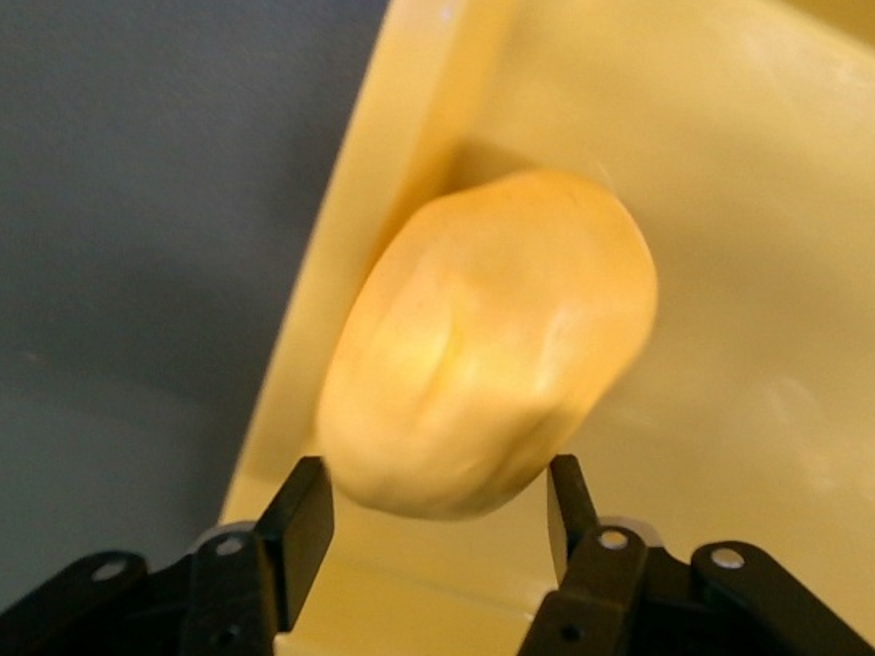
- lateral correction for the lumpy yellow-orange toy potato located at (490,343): 0.5 inches right
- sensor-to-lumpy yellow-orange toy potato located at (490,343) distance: 4.7 inches
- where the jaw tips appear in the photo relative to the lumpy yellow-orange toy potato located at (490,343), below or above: below
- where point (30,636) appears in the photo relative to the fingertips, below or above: below
